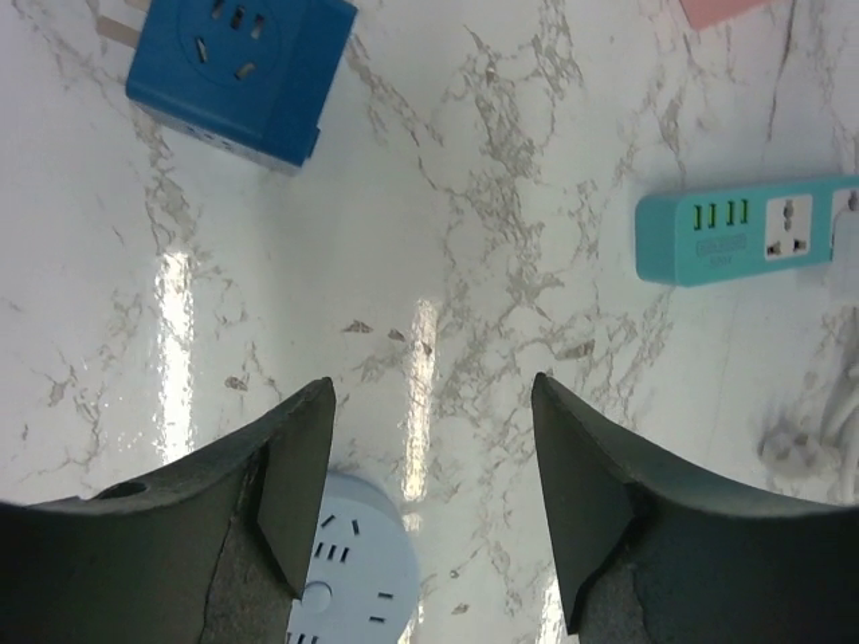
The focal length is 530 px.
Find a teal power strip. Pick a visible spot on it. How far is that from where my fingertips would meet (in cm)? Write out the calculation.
Where the fingertips would meet: pixel (431, 389), depth ≈ 14.9 cm
Teal power strip: pixel (695, 238), depth ≈ 27.4 cm
Ahead = object depth − fingertip depth = 27.4 − 14.9 = 12.5 cm
Right of the fingertips ≈ 13.7 cm
Down from the fingertips ≈ -6.3 cm
Total distance = √(ahead² + right² + down²) = √(12.5² + 13.7² + (-6.3)²) = 19.6 cm
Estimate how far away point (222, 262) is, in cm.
23.5
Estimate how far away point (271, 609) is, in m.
0.093
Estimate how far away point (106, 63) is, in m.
0.208
